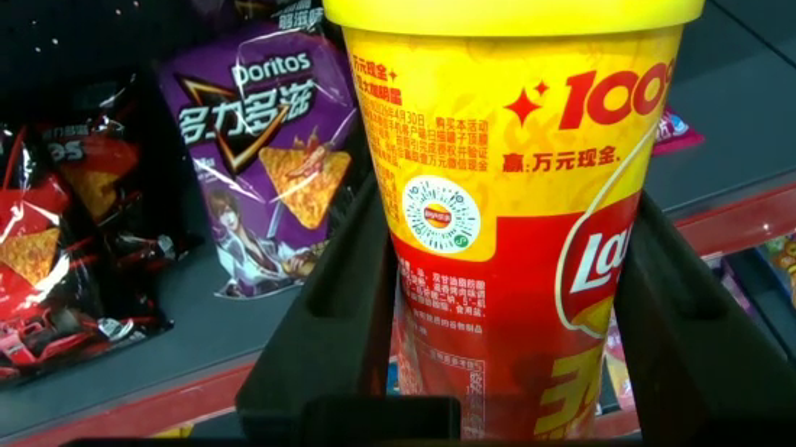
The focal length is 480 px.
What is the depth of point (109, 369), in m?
0.452
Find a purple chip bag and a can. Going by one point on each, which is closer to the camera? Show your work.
Purple chip bag: pixel (255, 87), depth ≈ 39.4 cm
Can: pixel (513, 36), depth ≈ 5.9 cm
Compare the depths: 5.9 < 39.4
Closer: can
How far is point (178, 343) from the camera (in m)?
0.447
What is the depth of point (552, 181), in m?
0.072
